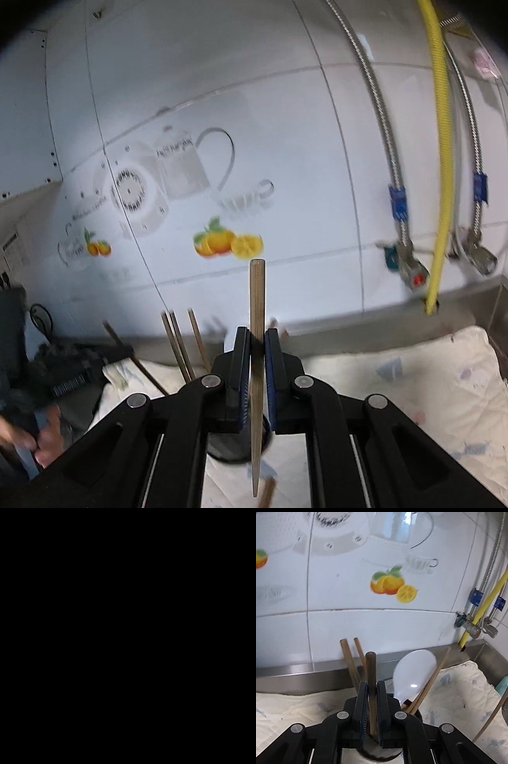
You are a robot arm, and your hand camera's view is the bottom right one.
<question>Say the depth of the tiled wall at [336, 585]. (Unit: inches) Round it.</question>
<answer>The depth is 8 inches.</answer>
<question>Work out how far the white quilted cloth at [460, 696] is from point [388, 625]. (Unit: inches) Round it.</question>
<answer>Roughly 13 inches.</answer>
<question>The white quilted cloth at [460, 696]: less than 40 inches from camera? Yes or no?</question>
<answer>Yes</answer>
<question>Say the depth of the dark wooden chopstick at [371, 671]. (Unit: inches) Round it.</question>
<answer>It's roughly 5 inches from the lens.</answer>
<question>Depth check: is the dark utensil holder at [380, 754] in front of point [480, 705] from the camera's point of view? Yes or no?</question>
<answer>Yes</answer>
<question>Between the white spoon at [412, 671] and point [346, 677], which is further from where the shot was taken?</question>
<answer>The farther one is point [346, 677].</answer>
